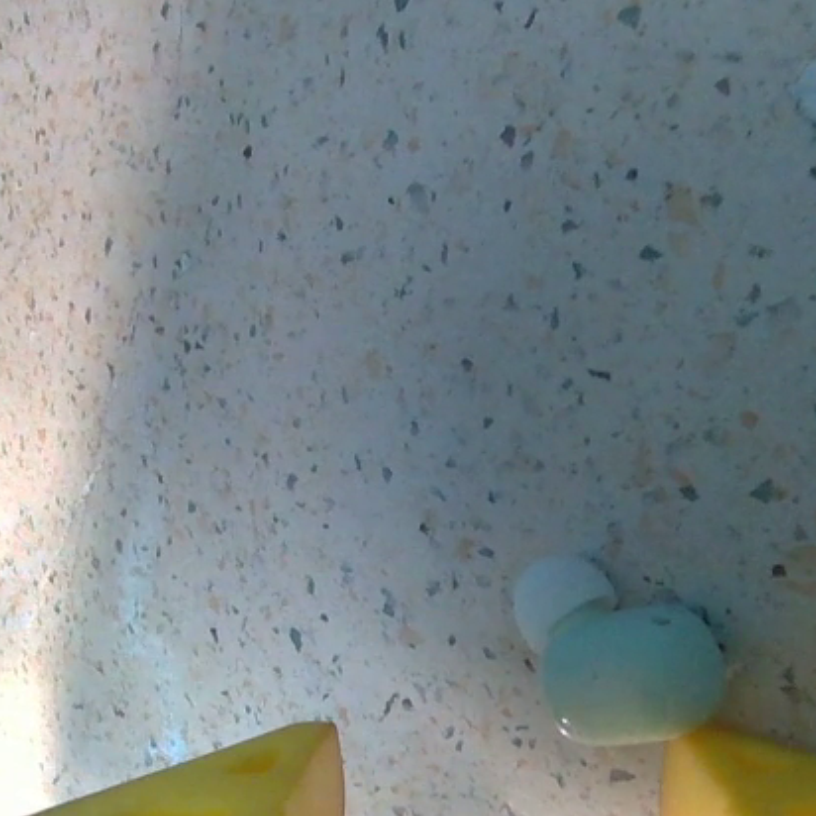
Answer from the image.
[INFO] the pale earbud at column 632, row 672_width: 20 millimetres
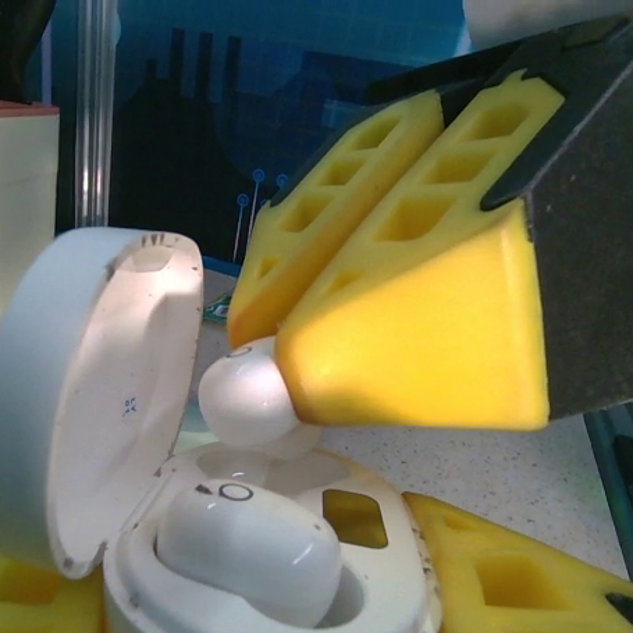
[INFO] the white bud at column 245, row 550_width: 11 millimetres
